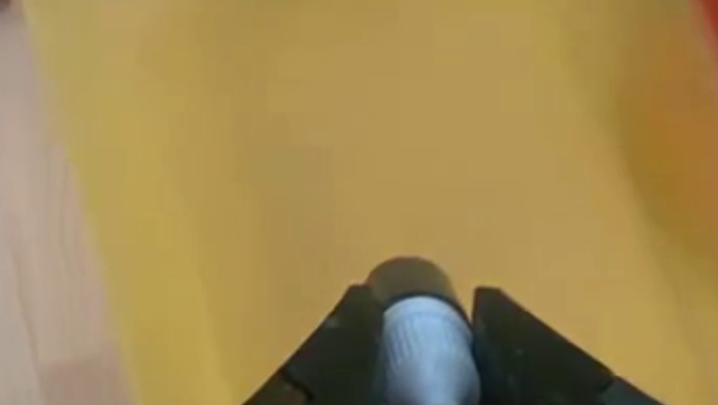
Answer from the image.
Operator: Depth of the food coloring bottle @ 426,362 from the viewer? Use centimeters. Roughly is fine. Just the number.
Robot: 9
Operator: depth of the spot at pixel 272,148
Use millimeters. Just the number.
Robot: 259
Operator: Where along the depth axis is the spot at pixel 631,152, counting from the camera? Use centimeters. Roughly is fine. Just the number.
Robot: 25
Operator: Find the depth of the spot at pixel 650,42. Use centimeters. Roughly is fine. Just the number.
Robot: 26
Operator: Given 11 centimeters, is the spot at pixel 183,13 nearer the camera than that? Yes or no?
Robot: No.
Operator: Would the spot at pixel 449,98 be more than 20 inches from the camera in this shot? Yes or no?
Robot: No.
